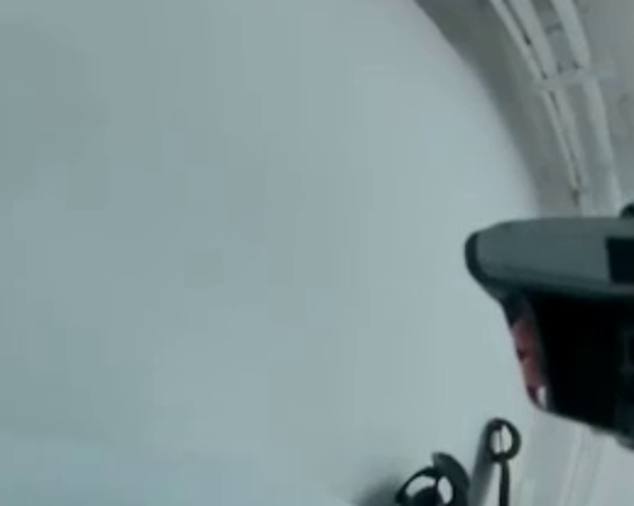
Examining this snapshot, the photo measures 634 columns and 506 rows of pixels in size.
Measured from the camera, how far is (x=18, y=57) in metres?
0.40

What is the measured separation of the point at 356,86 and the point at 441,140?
0.55 m

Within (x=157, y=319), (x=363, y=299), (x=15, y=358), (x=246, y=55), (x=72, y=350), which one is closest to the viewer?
(x=15, y=358)

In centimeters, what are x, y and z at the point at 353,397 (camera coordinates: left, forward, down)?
(-10.0, 86.0, 32.8)

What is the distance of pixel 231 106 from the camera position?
0.69 meters

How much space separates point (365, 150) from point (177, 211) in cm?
61.3

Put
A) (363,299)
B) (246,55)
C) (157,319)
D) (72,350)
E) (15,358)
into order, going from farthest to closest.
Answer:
(363,299) > (246,55) > (157,319) > (72,350) > (15,358)

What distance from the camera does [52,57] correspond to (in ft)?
1.43

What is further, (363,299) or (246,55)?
(363,299)

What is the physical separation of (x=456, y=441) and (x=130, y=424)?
1.35 m

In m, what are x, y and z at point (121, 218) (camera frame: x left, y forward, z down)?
(0.263, 0.478, -0.060)

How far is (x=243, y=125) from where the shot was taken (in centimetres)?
70.5

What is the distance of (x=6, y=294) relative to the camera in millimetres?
333

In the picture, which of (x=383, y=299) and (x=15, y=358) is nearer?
(x=15, y=358)

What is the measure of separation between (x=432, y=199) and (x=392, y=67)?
436mm

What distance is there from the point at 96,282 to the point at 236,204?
29.1cm

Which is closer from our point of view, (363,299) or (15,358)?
(15,358)

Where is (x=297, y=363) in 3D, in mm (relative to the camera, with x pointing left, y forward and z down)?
(31, 721, 212)

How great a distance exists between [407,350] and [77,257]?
3.007 ft

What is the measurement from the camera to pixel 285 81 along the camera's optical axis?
829 mm

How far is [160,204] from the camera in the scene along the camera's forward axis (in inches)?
21.04

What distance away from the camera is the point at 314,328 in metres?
0.77

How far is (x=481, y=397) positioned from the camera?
162.1 centimetres
